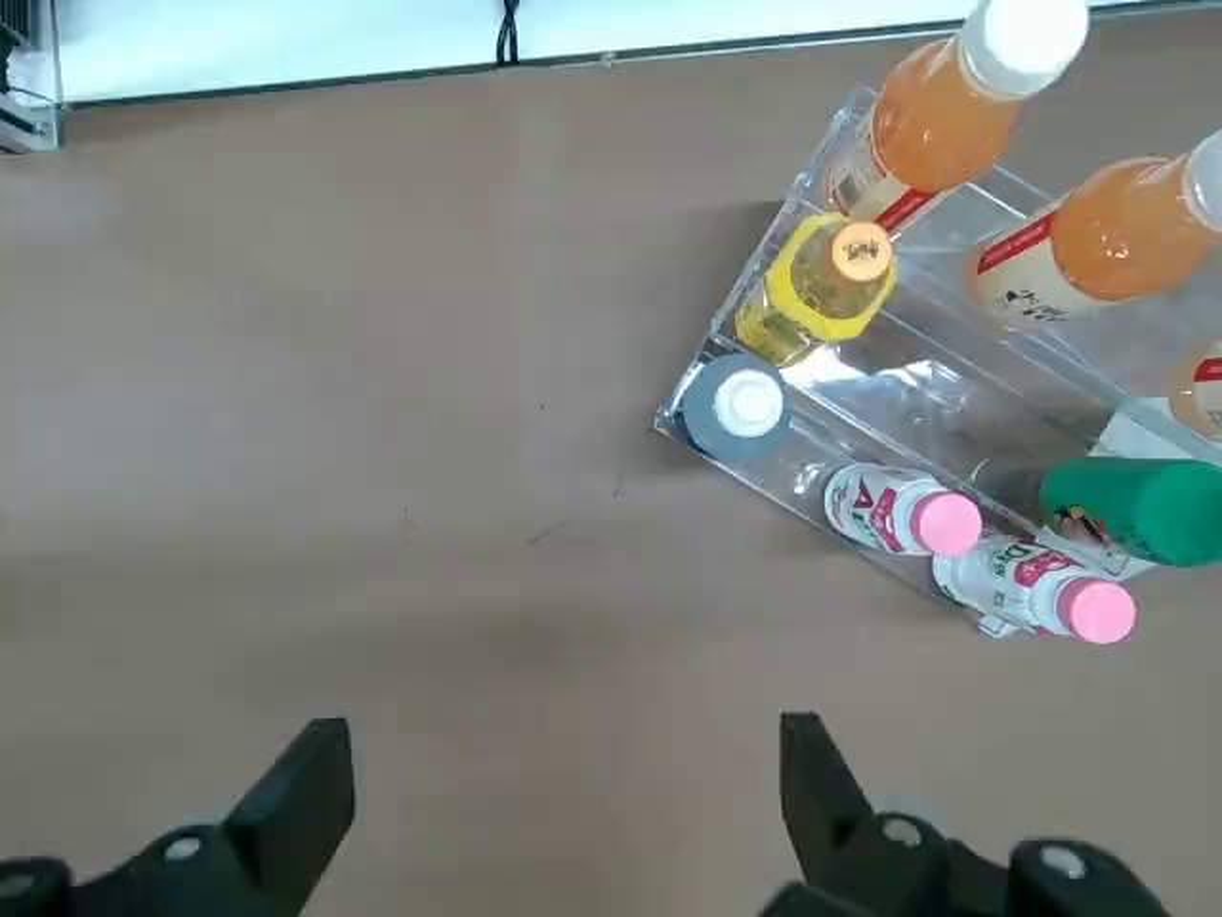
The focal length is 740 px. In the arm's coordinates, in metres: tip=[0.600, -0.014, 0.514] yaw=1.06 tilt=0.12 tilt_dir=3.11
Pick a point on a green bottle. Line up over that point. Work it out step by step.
Green bottle: at (1156, 507)
Where the gripper would land: (638, 517)
Error right in the picture: about 0.312 m
Error up in the picture: about 0.022 m
Picture right, in the arm's axes = (cos(yaw), sin(yaw)) = (cos(1.06), sin(1.06)) = (0.489, 0.872)
Picture up, in the arm's axes = (-sin(yaw), cos(yaw)) = (-0.872, 0.489)
Move = error right * picture right + error up * picture up = 0.312 * (0.489, 0.872) + 0.022 * (-0.872, 0.489) = (0.133, 0.283) m
Goal = tip + move = (0.600, -0.014) + (0.133, 0.283) = (0.733, 0.269) m
Distance to move = sqrt(0.133^2 + 0.283^2) = 0.313 m
Already lined up (within 0.02 m)? 0.313 >= 0.02, so no
